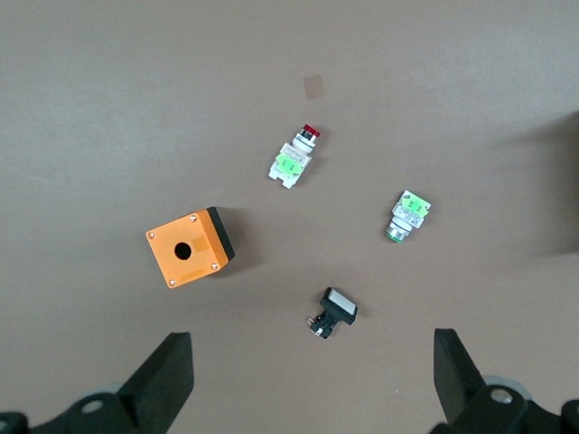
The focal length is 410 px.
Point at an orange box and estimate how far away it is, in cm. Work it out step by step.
Location: (191, 246)
Opposite edges: (157, 261), (226, 233)
Apparent span = sqrt((226 - 157)^2 + (261 - 233)^2) = 74 px
True span ≈ 9.1 cm
Depth = focal length * true span / apparent span = 410 * 9.1 / 74 = 50.4 cm
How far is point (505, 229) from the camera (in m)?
0.543
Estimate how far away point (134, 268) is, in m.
0.566
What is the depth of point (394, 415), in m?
0.573
